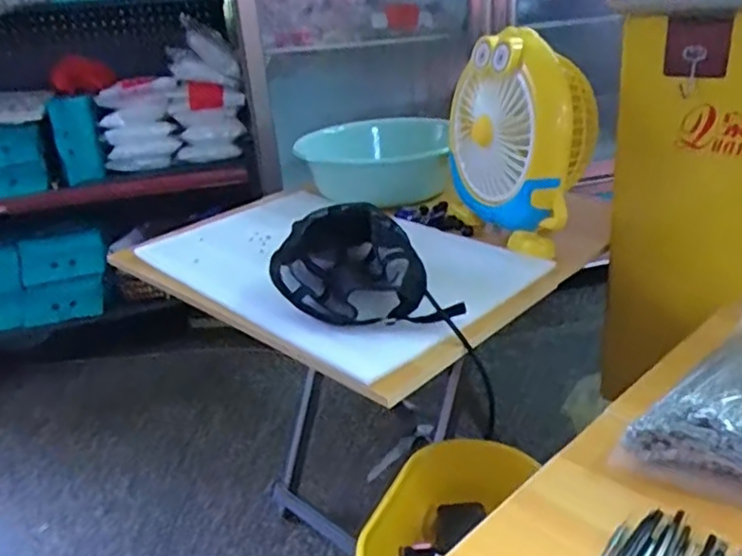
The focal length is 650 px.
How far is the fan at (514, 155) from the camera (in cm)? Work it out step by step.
Edges: (525, 27), (527, 254)
Actual size ~ 30.5 cm
Size in pixels = sqrt((527 - 525)**2 + (254 - 27)**2) = 227 px
Distance = focal length * actual size / size in pixels = 650 * 30.5 / 227 = 87.3 cm
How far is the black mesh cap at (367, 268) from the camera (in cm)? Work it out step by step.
Edges: (270, 258), (465, 312)
Actual size ~ 23.4 cm
Size in pixels = sqrt((465 - 270)**2 + (312 - 258)**2) = 202 px
Distance = focal length * actual size / size in pixels = 650 * 23.4 / 202 = 75.3 cm
